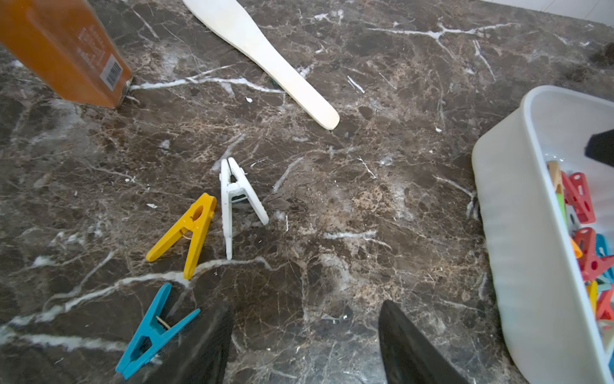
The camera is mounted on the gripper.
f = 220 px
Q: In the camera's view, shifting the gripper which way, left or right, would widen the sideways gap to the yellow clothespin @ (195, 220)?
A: Right.
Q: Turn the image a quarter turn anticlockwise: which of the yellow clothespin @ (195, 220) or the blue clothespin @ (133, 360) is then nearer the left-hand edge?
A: The yellow clothespin.
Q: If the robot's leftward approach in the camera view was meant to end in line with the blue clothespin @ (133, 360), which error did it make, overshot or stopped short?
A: Stopped short.
